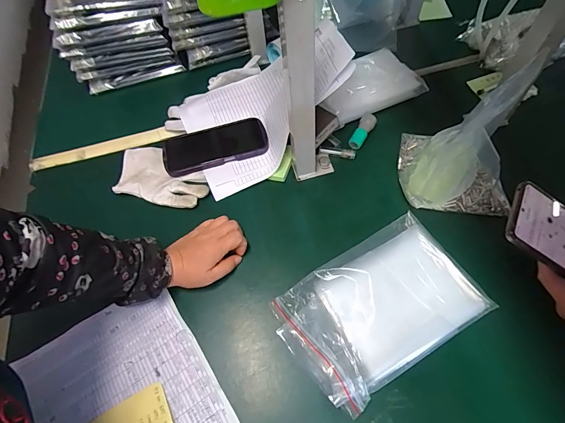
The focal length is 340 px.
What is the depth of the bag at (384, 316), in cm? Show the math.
Opposite edges: (303, 367), (448, 253)
Real size parallel to the image plane: about 22.6 cm
Apparent size = sqrt((448 - 303)^2 + (367 - 253)^2) = 184 px
Distance from the camera = focal length * real size / apparent size = 340 * 22.6 / 184 = 41.8 cm
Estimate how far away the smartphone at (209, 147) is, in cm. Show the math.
Opposite edges: (162, 160), (266, 133)
Real size parallel to the image plane: about 17.8 cm
Apparent size = sqrt((266 - 162)^2 + (160 - 133)^2) = 107 px
Distance from the camera = focal length * real size / apparent size = 340 * 17.8 / 107 = 56.6 cm
